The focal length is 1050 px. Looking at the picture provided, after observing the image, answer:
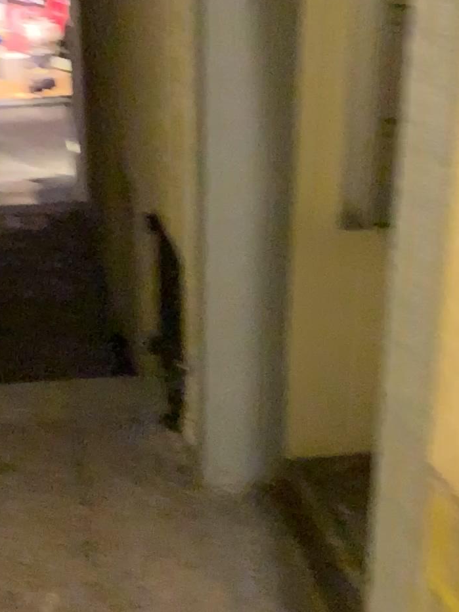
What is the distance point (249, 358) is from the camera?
326 cm

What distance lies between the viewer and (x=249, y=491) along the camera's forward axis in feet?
11.0

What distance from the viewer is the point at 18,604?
285cm

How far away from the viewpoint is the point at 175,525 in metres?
3.19

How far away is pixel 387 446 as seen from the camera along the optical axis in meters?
1.58

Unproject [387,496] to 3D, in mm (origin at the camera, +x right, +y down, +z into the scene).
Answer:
(241, 290, 1602)

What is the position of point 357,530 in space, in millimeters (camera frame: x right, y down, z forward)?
(360, 630, 2949)

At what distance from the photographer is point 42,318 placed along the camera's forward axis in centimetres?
456

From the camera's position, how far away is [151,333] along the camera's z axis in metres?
4.20

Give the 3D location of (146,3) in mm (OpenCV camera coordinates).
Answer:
(-263, -953, 3305)

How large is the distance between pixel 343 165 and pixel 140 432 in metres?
1.29

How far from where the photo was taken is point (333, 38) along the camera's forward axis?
9.38 feet

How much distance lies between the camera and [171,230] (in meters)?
3.39
